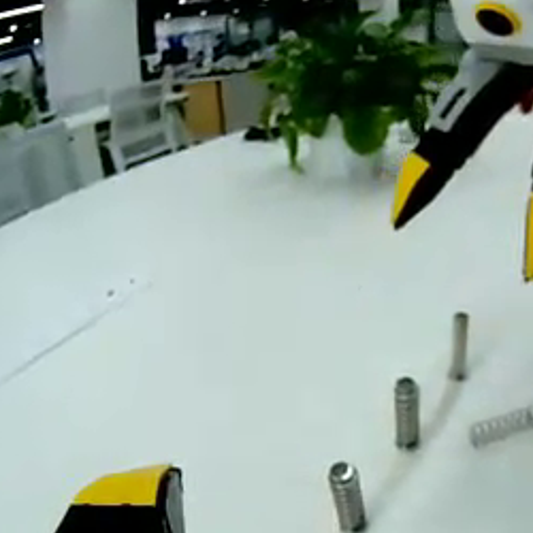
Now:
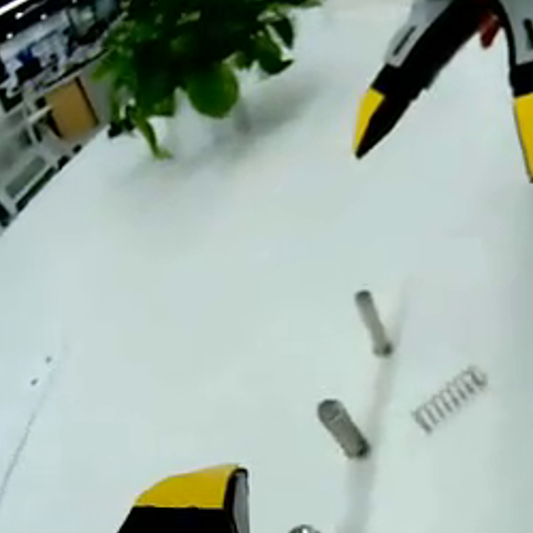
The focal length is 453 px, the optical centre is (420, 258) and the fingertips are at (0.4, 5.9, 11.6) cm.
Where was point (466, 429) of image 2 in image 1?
[513, 456]
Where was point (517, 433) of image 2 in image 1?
out of view
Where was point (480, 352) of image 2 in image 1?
out of view
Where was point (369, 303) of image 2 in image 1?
[464, 325]
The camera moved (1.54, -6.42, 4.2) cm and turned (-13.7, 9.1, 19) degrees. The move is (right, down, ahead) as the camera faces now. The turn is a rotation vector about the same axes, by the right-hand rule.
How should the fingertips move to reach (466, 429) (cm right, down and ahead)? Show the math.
Match in image 1: (513, 456)
Lens distortion: large, but it mostly cancels out here
With the camera's turn undone = (513, 456) rotated by (13.7, -9.1, -19) degrees = (474, 310)
Shift in y = 310 - 429 = -119 px
Pixels from centre = 310 - 258 = 52 px
Depth = (focal length * move down - pixels from centre * move ahead) / shift = (453 * (-6.42) - 52 * 4.2) / (-119) = (-2908.26 - 218.4) / (-119) = -3126.66 / (-119) = 26.3 cm
Right of the camera: about 2.9 cm
Down from the camera: about 10.5 cm
Offset = (right, down, depth) - fingertips = (2.9, 10.5, 26.3) - (0.4, 5.9, 11.6) = (2.5, 4.6, 14.7) cm
Between the fingers? no
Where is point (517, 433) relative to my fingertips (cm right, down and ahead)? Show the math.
Match in image 1: out of view, so can't triangulate
Depth by eye: about 26.3 cm
Right of the camera: about 6.0 cm
Down from the camera: about 10.9 cm
Offset = (right, down, depth) - fingertips = (6.0, 10.9, 26.3) - (0.4, 5.9, 11.6) = (5.6, 5.0, 14.7) cm
Between the fingers? no
